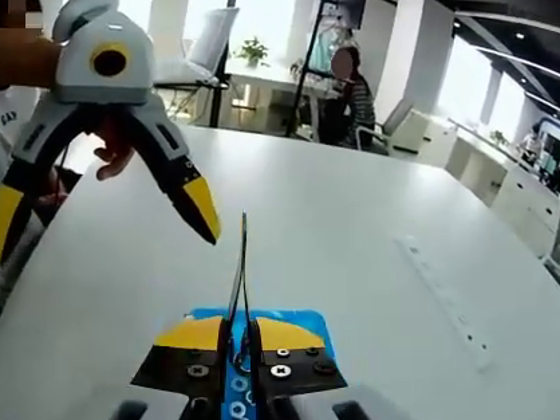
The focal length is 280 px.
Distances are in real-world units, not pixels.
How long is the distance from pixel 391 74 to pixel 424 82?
21.13 inches

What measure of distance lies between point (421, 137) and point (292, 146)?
3.328 m

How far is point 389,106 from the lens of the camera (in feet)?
12.992

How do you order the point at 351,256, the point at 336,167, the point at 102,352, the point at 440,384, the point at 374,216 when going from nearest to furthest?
the point at 102,352 < the point at 440,384 < the point at 351,256 < the point at 374,216 < the point at 336,167

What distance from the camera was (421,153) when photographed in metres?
3.231

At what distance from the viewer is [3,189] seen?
0.112 m

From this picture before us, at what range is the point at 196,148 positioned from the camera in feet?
2.035

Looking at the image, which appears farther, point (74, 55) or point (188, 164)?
point (188, 164)

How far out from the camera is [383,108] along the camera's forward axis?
407.3 centimetres

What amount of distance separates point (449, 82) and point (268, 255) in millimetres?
5057

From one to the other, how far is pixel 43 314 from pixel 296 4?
4.449m

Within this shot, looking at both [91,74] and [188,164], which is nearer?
[91,74]

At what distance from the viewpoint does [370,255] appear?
0.440 m

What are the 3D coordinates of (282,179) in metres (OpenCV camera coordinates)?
(0.005, -0.064, 0.590)

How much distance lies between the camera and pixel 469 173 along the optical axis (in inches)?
110.79

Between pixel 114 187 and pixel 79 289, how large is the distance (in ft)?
0.724

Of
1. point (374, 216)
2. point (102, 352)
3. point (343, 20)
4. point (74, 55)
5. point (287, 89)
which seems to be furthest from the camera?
point (287, 89)

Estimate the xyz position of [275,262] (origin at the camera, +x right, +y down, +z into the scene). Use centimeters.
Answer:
(-0.5, 7.0, 37.6)

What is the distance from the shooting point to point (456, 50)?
11.752ft

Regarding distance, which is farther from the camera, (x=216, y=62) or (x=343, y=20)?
(x=343, y=20)

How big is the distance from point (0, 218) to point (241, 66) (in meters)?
2.833

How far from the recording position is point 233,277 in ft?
1.096

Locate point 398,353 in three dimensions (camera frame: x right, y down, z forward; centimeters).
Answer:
(14.6, 17.1, 28.7)
